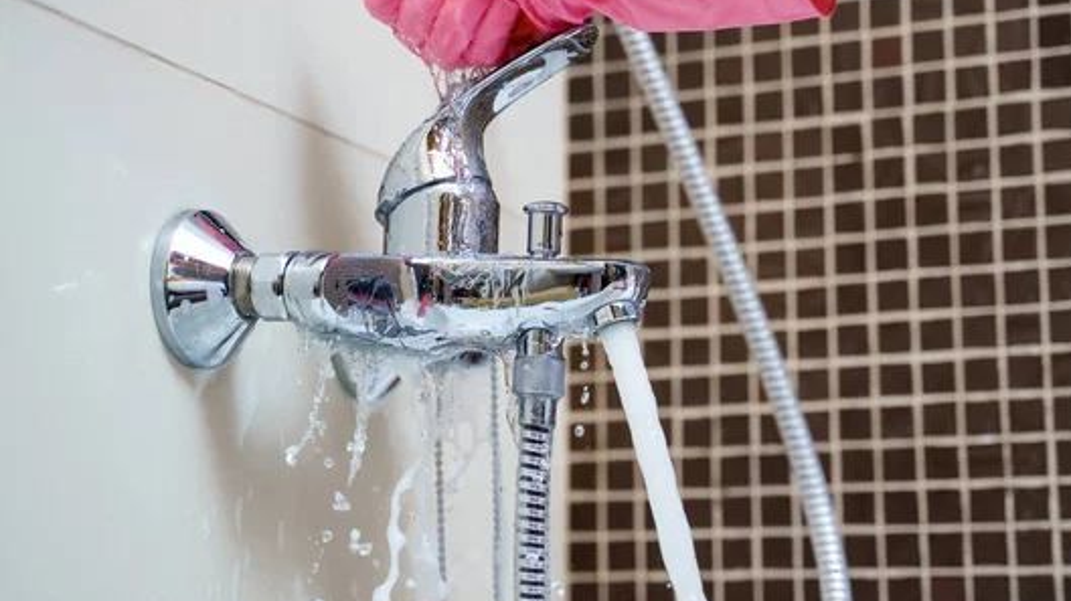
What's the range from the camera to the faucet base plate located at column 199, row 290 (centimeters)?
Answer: It's roughly 95.7cm from the lens.
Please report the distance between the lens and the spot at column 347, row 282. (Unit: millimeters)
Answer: Somewhere near 959mm.
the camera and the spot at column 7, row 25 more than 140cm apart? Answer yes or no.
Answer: No
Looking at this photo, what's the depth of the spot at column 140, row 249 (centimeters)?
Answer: The depth is 93.7cm.
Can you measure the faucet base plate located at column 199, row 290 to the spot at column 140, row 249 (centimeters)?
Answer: About 3.4cm apart.
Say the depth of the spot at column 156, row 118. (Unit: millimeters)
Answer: Approximately 950mm.
